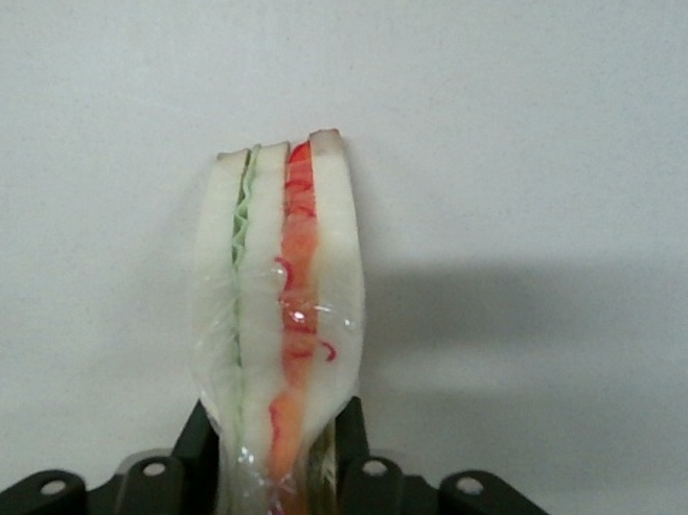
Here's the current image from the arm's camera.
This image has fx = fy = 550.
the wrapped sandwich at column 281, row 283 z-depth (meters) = 0.14
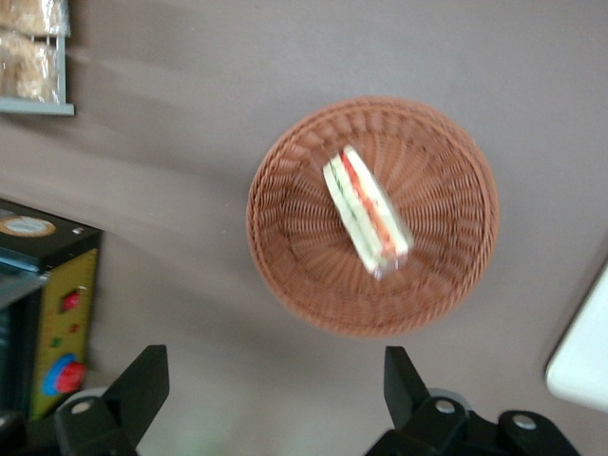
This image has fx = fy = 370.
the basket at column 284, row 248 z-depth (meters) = 0.49
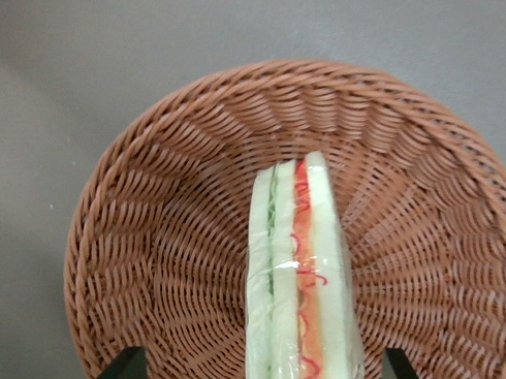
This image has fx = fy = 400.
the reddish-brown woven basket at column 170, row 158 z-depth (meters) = 0.26
